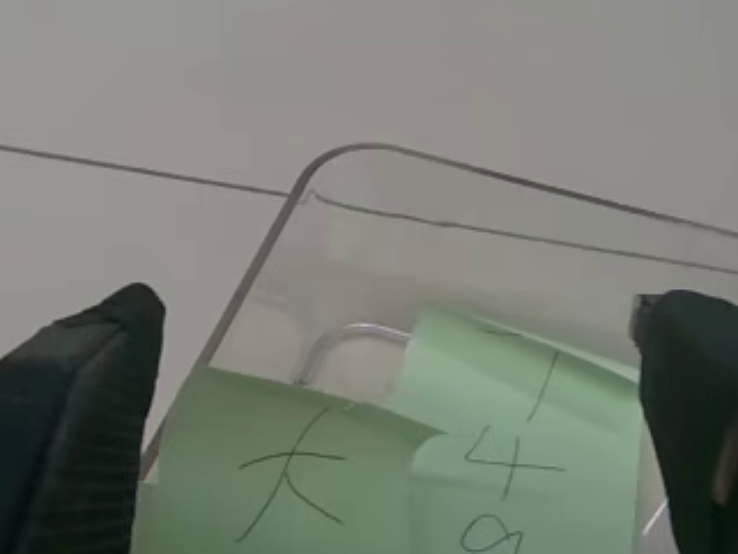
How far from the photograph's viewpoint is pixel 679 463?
0.284 feet

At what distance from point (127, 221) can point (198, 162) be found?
0.028 meters

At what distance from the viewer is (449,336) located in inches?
8.00

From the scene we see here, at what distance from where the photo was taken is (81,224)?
229mm

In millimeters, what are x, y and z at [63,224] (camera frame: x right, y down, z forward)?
(-79, -14, 229)

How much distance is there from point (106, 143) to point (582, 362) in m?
0.141

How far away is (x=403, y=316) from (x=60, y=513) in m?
0.152

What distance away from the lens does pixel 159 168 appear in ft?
0.798

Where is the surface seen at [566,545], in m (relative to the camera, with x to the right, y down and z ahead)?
(0.037, 0.050, 0.173)

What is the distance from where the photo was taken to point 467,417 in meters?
0.189

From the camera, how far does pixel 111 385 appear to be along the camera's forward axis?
8.0cm

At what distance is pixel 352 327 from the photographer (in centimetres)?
21.0

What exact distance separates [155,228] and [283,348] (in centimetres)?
5.0

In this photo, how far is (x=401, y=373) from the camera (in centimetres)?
19.8

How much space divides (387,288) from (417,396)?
0.035 metres

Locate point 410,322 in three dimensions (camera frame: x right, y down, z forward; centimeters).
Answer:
(0.9, 1.1, 21.2)

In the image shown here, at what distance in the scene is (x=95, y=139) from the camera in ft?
0.823
